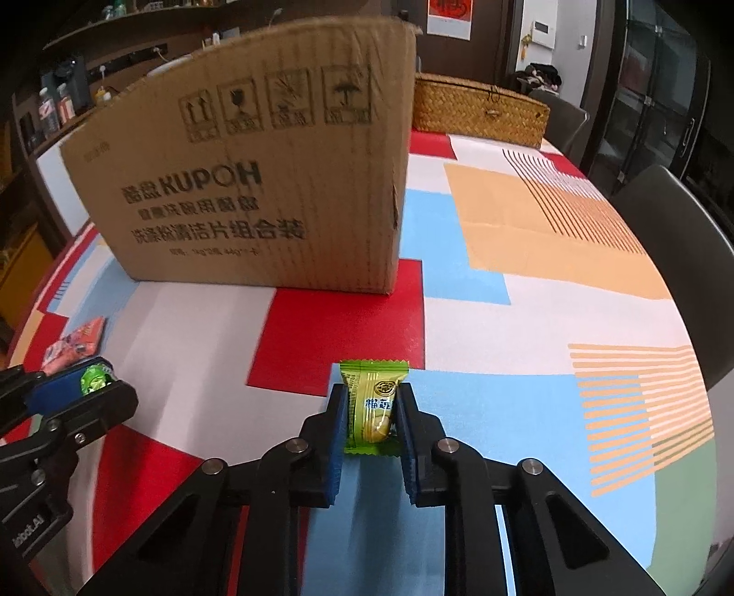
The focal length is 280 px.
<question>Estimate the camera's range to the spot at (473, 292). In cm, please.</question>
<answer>18.0</answer>
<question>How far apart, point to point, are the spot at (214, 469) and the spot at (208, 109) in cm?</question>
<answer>13.0</answer>
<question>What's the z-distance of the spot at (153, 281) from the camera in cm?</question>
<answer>18.7</answer>
